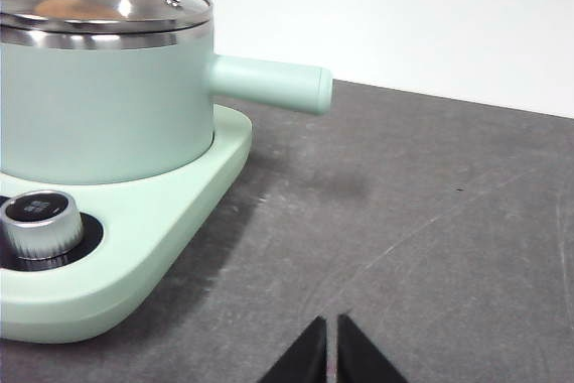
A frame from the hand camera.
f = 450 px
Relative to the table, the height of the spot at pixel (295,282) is 0.0 centimeters.
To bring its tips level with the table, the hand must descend 11.7 centimeters.
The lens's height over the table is 21.0 centimeters.
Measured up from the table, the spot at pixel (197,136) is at 7.2 centimeters.
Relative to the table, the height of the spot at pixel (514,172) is 0.0 centimeters.
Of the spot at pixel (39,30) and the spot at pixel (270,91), the spot at pixel (270,91) is lower.
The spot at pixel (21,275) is 5.7 centimeters above the table.
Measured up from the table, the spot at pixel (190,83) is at 11.1 centimeters.
